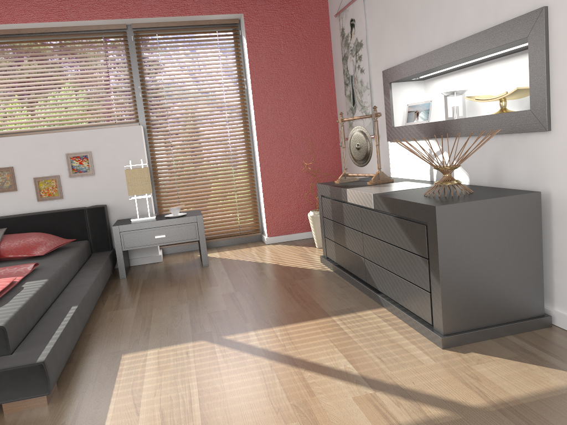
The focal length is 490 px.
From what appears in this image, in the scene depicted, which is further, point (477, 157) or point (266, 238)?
point (266, 238)

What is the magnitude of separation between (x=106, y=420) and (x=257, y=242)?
306cm

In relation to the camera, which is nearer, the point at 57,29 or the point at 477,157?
the point at 477,157

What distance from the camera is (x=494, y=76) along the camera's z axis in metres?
2.78

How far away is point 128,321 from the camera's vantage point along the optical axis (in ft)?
9.31

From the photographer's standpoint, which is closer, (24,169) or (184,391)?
(184,391)

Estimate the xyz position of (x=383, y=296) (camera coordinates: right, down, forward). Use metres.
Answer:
(0.54, 0.46, 2.66)

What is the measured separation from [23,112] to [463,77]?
361cm

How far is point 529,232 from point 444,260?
0.42 m

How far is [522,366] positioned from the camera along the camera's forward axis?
1.85 meters

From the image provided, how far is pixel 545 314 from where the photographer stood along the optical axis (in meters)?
2.20

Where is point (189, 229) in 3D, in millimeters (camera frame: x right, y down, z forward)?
(-755, 140, 3949)

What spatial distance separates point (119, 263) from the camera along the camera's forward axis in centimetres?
385

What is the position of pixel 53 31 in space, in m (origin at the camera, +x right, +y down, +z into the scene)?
(-1.96, -1.54, 4.19)

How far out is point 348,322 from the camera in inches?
97.5

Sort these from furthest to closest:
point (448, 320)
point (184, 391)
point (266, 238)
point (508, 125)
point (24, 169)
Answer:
point (266, 238) → point (24, 169) → point (508, 125) → point (448, 320) → point (184, 391)

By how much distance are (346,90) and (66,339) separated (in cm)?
307

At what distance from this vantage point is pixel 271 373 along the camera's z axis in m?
2.00

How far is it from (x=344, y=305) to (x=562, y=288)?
1.08 meters

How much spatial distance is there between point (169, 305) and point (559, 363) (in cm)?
213

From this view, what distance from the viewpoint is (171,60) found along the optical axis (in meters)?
4.51

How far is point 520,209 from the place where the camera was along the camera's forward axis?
2.10 m

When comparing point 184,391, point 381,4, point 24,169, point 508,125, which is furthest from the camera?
point 24,169
